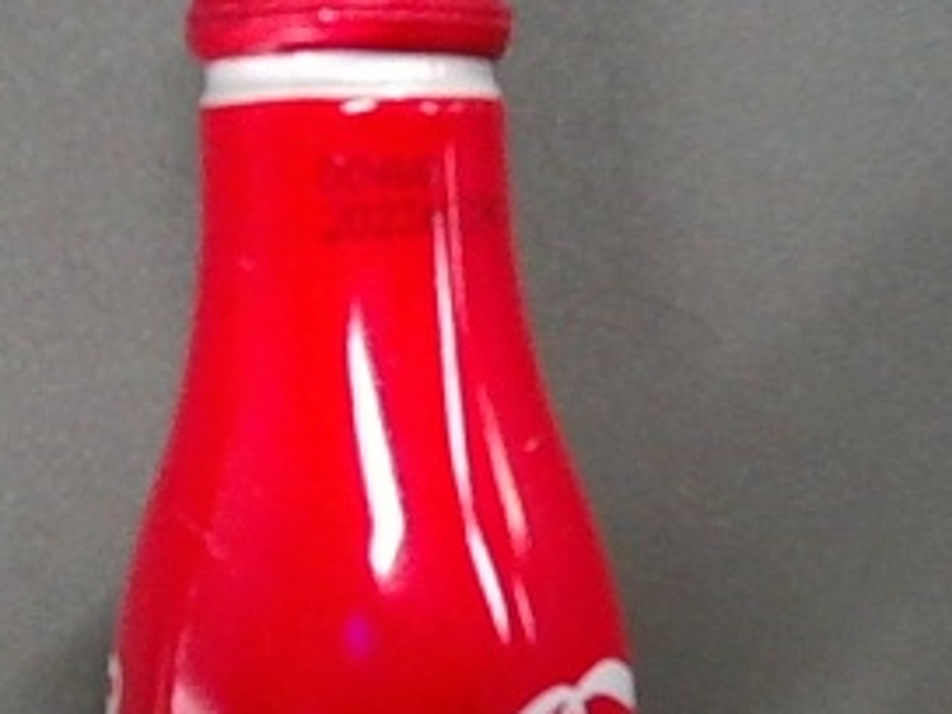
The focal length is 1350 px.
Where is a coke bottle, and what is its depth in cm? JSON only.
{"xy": [369, 705], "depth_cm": 10.9}
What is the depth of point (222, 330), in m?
0.117
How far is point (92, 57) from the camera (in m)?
0.142
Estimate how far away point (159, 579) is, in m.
0.118
